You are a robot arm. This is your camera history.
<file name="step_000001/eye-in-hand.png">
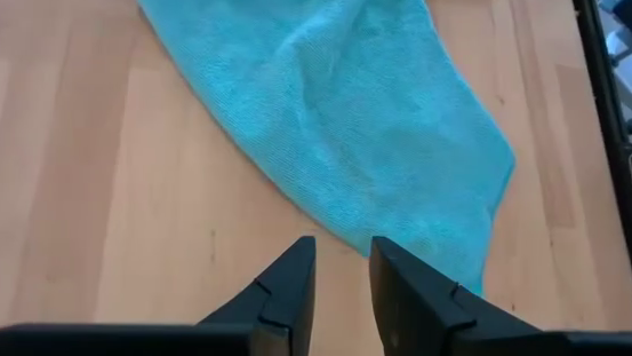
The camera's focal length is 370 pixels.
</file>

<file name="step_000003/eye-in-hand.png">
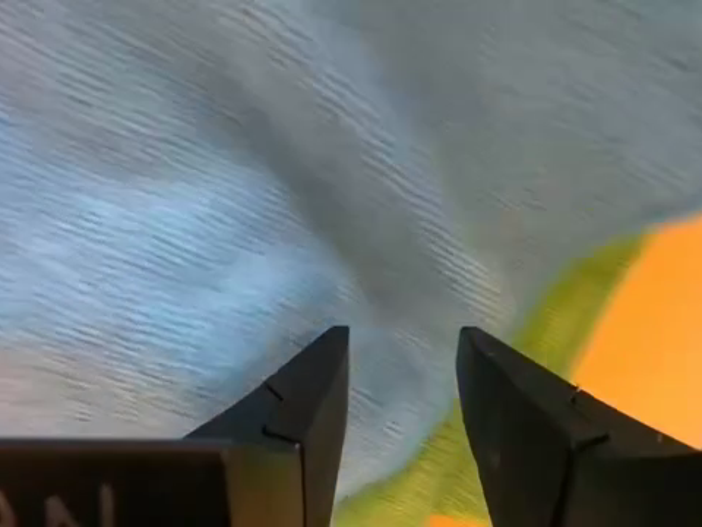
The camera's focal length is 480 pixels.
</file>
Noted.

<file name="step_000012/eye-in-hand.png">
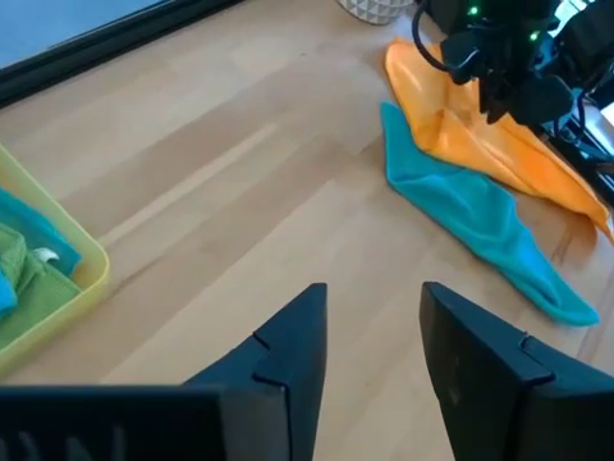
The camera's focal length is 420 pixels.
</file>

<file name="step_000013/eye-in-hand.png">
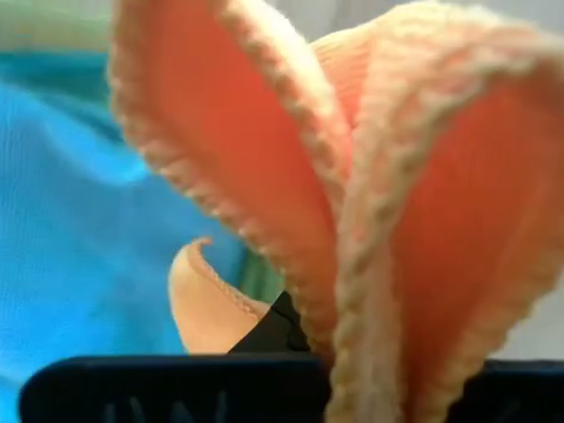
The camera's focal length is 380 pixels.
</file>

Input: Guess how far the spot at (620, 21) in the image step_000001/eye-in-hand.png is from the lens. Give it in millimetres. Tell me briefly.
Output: 1057 millimeters, roughly.
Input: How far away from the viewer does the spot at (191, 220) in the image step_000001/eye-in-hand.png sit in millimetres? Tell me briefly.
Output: Roughly 273 millimeters from the viewpoint.
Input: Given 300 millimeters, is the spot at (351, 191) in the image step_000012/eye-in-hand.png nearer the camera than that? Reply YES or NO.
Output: NO
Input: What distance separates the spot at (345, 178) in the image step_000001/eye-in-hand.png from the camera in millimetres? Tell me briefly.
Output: About 308 millimeters from the camera.
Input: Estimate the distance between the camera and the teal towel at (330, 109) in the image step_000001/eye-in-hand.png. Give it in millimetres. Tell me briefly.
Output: 325 millimeters or so.
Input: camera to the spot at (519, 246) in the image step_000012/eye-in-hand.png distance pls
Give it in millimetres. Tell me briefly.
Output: Depth: 505 millimeters.
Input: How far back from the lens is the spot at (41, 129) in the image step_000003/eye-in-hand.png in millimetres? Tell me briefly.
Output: Estimated at 92 millimeters.
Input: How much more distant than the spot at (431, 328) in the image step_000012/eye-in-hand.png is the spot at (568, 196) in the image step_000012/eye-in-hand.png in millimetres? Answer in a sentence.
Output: The spot at (568, 196) in the image step_000012/eye-in-hand.png is farther by 474 millimeters.
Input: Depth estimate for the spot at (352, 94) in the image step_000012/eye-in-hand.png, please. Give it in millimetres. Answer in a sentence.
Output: I'd say 533 millimeters.
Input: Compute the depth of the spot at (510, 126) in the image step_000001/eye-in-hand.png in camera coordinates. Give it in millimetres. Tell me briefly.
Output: Maybe 372 millimeters.
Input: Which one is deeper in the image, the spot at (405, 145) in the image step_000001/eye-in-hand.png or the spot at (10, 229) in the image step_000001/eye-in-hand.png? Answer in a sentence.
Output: The spot at (405, 145) in the image step_000001/eye-in-hand.png lies farther out.
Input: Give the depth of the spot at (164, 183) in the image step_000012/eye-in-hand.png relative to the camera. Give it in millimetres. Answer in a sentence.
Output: I'd estimate 408 millimeters.
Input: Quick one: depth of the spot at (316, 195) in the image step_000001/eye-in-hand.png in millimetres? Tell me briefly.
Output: Approximately 297 millimeters.
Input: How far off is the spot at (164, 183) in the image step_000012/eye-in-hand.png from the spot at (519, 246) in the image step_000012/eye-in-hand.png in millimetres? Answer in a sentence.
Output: My estimate is 422 millimeters.
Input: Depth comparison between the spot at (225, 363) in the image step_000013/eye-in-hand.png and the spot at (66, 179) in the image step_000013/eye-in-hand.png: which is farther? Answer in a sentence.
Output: The spot at (66, 179) in the image step_000013/eye-in-hand.png is further.
